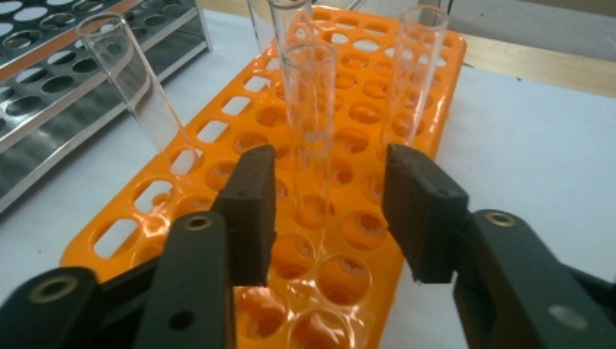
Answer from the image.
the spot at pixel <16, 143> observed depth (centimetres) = 19
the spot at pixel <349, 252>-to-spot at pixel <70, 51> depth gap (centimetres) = 10
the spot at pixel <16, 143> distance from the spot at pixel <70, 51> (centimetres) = 8
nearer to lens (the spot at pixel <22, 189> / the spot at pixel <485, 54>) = spot at pixel <22, 189>
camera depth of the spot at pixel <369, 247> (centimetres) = 12
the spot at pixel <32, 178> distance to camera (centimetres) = 19
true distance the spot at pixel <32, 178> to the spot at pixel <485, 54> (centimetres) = 40
